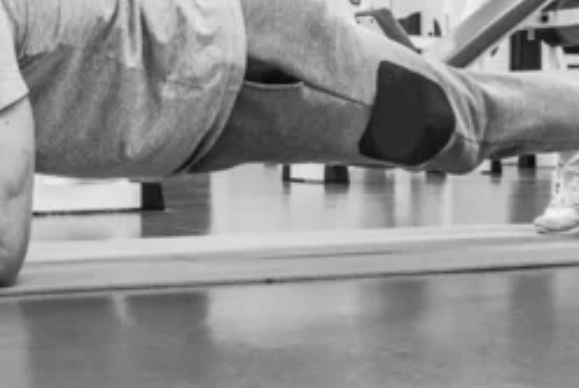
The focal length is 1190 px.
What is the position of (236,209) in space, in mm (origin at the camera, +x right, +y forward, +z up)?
(-156, 3542, -44)

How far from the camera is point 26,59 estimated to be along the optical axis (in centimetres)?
153

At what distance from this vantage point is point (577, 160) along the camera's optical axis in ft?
7.99

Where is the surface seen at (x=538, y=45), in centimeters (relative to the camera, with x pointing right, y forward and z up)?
(133, 658, 80)

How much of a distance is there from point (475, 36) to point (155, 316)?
3.34 metres

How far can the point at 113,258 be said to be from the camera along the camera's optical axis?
2.04 meters

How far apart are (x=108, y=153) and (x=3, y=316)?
1.16ft

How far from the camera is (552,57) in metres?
6.07

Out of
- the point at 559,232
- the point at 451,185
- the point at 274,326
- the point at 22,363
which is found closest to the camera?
the point at 22,363

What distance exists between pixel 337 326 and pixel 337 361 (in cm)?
22

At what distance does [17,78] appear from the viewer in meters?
1.40

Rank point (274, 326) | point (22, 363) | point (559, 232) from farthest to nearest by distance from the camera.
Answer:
point (559, 232) > point (274, 326) > point (22, 363)

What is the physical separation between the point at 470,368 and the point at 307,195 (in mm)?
3074

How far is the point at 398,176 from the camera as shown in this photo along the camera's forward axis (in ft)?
18.4

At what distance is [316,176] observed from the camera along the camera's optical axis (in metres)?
5.18

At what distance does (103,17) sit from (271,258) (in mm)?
614

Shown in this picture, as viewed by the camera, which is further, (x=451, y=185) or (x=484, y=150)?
(x=451, y=185)

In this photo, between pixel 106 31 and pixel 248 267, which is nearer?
pixel 106 31

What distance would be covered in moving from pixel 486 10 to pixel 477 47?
0.22 metres

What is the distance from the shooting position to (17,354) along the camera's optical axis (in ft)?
3.89

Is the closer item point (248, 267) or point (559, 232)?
point (248, 267)

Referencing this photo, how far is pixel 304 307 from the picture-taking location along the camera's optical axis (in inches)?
61.3

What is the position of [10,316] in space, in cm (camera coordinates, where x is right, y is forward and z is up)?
(-33, 141, -15)
